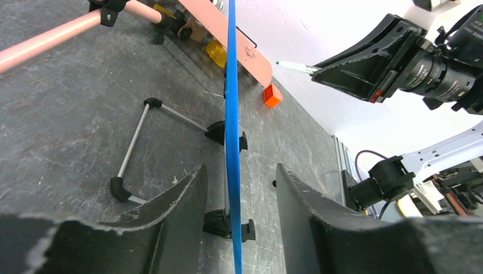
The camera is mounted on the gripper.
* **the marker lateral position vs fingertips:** Right 7.2 centimeters
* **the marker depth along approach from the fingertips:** 19.8 centimeters
